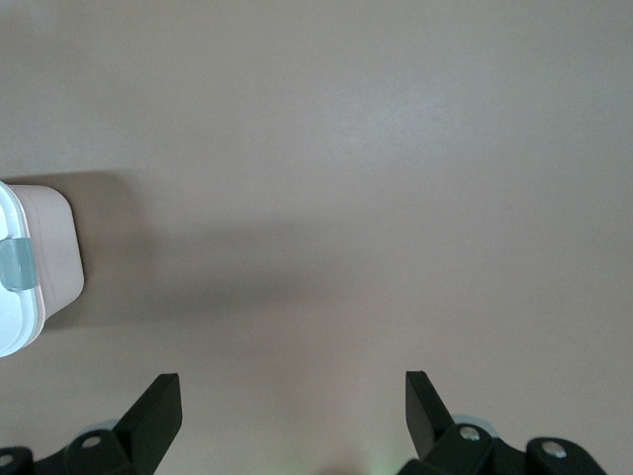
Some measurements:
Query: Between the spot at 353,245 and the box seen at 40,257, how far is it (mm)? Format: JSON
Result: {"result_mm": 445}
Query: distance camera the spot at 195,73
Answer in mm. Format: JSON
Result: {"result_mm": 574}
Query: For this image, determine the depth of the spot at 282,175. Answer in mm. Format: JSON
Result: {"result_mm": 599}
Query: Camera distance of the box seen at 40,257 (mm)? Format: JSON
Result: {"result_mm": 513}
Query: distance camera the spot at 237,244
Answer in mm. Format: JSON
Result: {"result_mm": 623}
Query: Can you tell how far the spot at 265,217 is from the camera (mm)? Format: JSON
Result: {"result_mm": 612}
